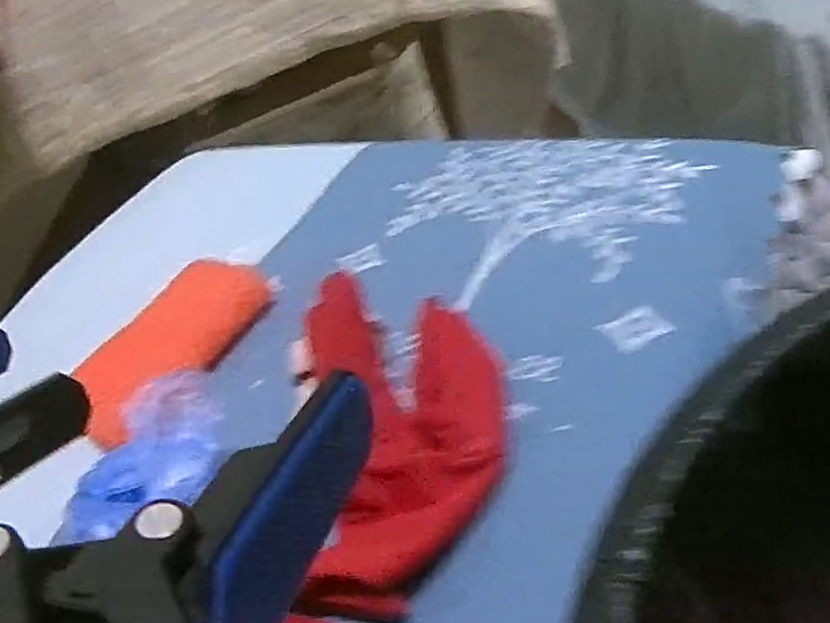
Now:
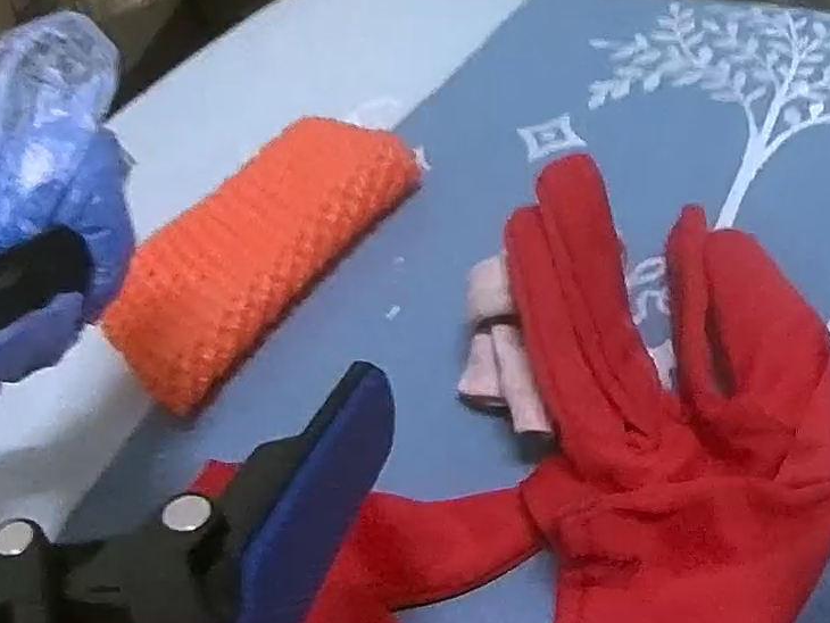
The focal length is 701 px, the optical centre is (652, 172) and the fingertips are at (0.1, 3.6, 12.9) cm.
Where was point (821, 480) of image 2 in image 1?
[480, 452]
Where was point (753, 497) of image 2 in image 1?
[440, 463]
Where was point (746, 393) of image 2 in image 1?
[437, 405]
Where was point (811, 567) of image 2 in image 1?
[473, 502]
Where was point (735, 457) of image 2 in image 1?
[437, 443]
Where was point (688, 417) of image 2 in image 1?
[414, 422]
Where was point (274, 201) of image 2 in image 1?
[176, 322]
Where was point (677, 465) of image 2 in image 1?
[405, 449]
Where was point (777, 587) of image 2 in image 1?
[450, 513]
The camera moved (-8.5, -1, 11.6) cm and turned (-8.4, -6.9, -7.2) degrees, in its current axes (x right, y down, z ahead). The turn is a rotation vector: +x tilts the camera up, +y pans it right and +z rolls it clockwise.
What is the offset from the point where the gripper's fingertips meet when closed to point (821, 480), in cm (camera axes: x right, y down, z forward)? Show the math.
In image 1: (480, 452)
Lens distortion: too large to triangulate
Depth by eye ~ 15.2 cm
Right of the camera ~ 4.0 cm
Down from the camera ~ 7.3 cm
From the fingertips = (right, down, depth) - fingertips = (4.0, 7.3, 15.2) - (0.1, 3.6, 12.9) = (3.9, 3.7, 2.3) cm
Between the fingers? no
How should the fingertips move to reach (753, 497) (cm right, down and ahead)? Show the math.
In image 1: (440, 463)
Lens distortion: too large to triangulate
Depth by eye ~ 15.1 cm
Right of the camera ~ 2.4 cm
Down from the camera ~ 7.6 cm
From the fingertips = (right, down, depth) - fingertips = (2.4, 7.6, 15.1) - (0.1, 3.6, 12.9) = (2.3, 4.0, 2.2) cm
Between the fingers? no
